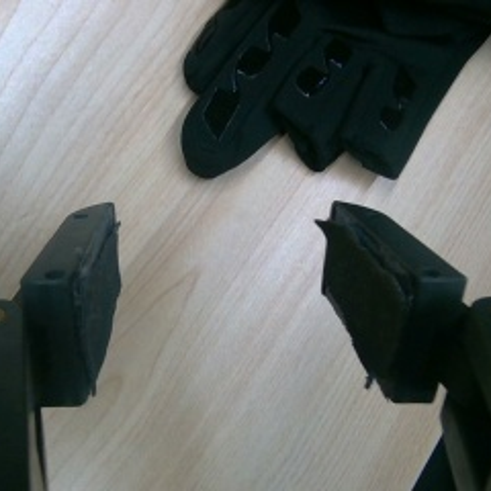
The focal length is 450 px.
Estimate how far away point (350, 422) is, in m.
0.18
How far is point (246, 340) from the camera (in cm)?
17.6
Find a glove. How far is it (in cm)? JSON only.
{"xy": [330, 72], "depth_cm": 17.4}
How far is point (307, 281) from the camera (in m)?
0.18
